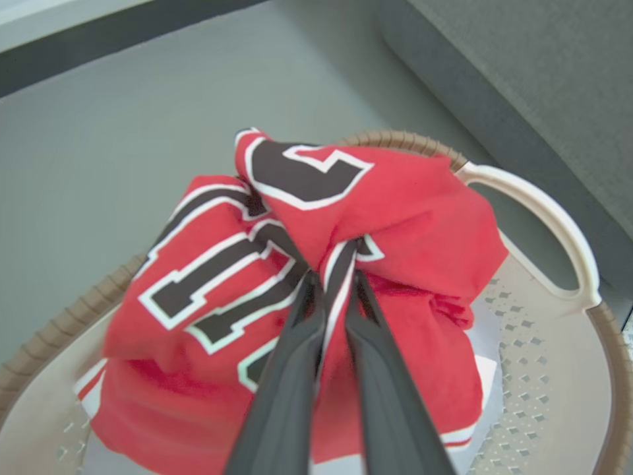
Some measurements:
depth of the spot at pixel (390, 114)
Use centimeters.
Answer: ~42.4 cm
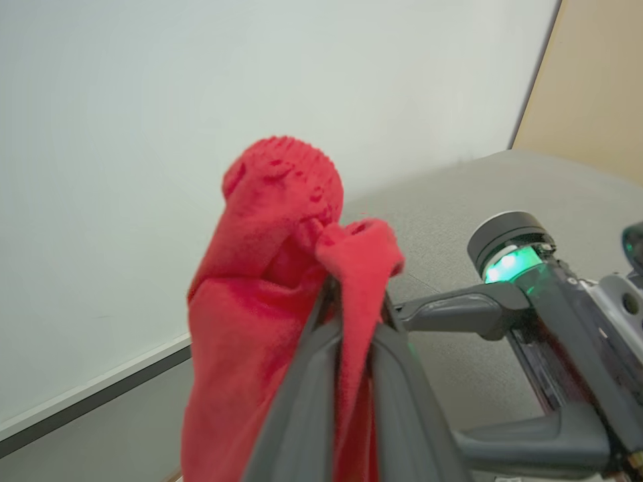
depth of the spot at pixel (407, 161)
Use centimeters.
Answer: ~106.7 cm
